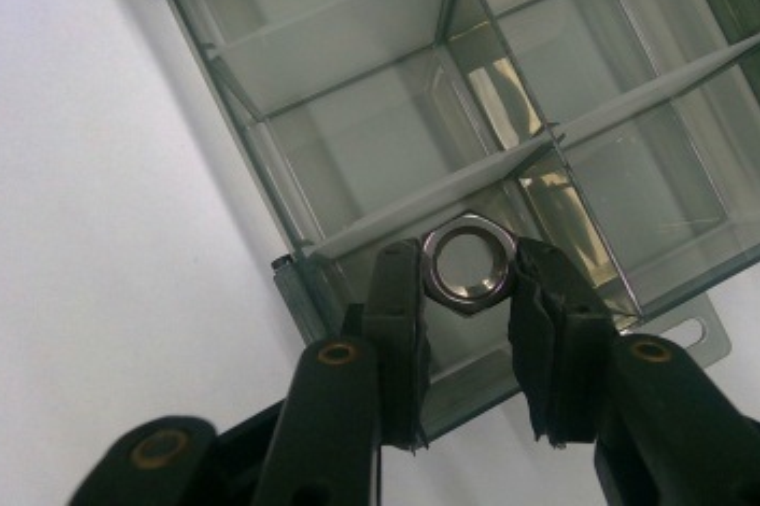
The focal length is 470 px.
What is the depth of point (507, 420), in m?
0.147
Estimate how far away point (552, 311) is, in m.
0.076
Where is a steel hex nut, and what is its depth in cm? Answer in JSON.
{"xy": [468, 298], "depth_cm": 9.7}
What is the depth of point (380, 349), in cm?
7.2
